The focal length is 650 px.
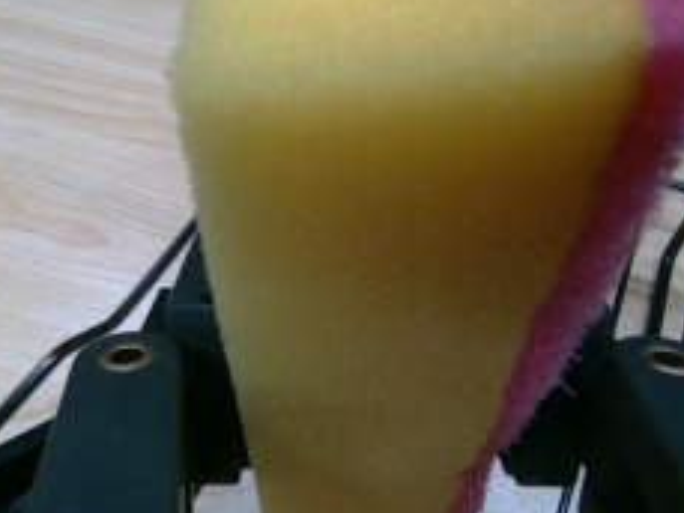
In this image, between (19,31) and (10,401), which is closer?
(10,401)

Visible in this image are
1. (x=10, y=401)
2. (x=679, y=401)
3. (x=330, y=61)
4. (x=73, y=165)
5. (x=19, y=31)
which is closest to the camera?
(x=330, y=61)

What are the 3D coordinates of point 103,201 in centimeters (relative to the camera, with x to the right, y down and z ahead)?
(-9.0, -2.1, 23.8)

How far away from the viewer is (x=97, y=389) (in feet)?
0.220

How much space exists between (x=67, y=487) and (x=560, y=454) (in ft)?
0.198

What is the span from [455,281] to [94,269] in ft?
0.643

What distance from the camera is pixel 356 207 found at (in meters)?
0.042

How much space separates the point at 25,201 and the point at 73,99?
6.0 cm

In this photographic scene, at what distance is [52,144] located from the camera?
0.257 metres

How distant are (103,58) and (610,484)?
11.20 inches

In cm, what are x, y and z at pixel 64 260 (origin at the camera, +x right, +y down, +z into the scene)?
(-9.7, 0.2, 22.1)

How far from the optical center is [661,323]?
0.672ft

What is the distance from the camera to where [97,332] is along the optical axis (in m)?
0.203

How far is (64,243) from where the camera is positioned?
0.742 ft

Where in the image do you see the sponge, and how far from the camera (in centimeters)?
(422,219), 4.2 centimeters

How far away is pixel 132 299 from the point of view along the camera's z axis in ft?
0.688

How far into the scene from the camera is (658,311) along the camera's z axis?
207 millimetres

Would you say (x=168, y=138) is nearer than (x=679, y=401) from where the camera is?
No
